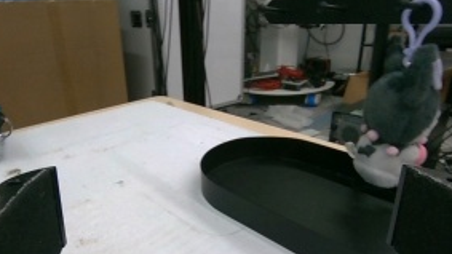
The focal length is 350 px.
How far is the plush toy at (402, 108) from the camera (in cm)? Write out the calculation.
Actual span ≈ 12.1 cm
Endpoints: (373, 182), (427, 46)
Span in pixels = sqrt((427 - 373)^2 + (182 - 46)^2) = 146 px
Depth = focal length * actual span / span in pixels = 350 * 12.1 / 146 = 29.0 cm
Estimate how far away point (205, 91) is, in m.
1.62
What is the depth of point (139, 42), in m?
2.37
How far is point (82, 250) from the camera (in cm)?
30.8
